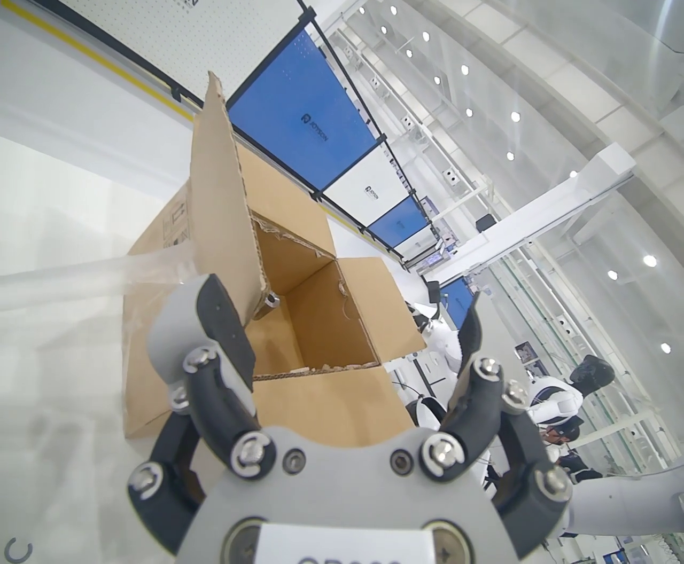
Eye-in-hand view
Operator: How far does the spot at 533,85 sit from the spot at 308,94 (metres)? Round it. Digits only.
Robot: 4.7
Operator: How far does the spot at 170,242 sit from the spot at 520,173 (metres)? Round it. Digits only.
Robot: 7.2
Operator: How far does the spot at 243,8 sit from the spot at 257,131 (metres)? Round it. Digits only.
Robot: 0.9
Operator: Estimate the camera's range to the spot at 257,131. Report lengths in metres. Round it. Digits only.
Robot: 2.3
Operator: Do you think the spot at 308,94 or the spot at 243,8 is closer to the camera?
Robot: spot at 243,8
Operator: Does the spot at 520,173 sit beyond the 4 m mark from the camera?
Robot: Yes
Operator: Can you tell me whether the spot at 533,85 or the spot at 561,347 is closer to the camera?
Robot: spot at 533,85
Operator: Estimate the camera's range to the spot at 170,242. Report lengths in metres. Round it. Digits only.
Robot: 0.3
